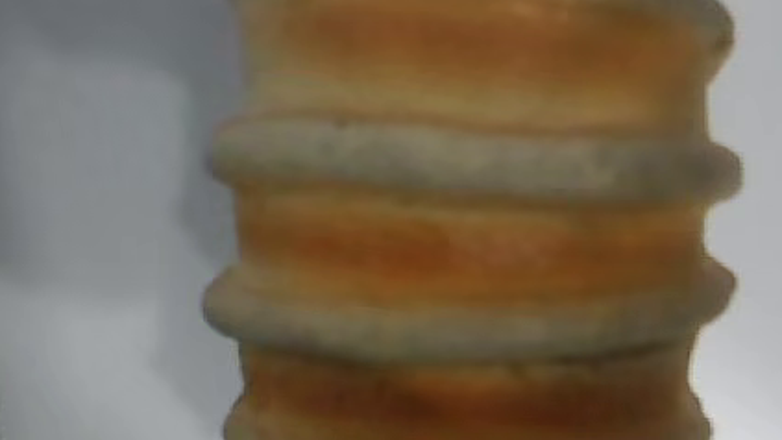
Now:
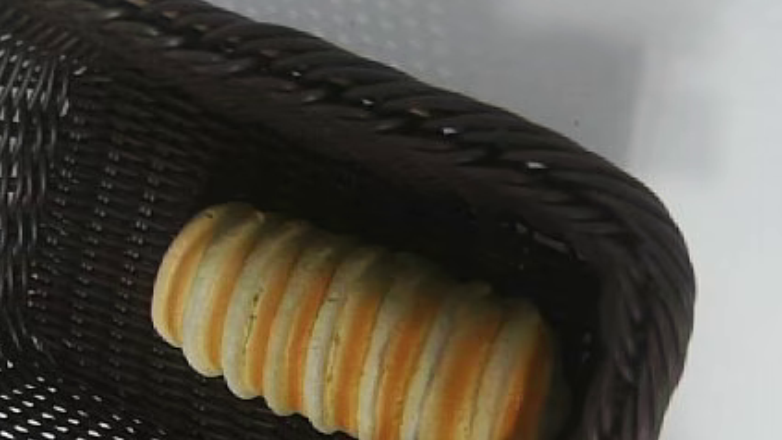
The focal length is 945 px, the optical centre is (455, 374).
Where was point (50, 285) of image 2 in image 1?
out of view
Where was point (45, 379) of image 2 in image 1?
out of view
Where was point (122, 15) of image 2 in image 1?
out of view
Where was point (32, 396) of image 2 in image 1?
out of view
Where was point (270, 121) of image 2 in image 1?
out of view
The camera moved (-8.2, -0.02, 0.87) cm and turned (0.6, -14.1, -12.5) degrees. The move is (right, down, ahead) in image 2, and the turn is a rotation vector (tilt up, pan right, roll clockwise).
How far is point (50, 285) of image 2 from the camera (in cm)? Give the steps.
In image 1: out of view, so can't triangulate
Depth by eye ≈ 35.3 cm
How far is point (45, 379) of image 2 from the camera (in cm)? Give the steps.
In image 1: out of view, so can't triangulate
Depth by eye ≈ 35.5 cm
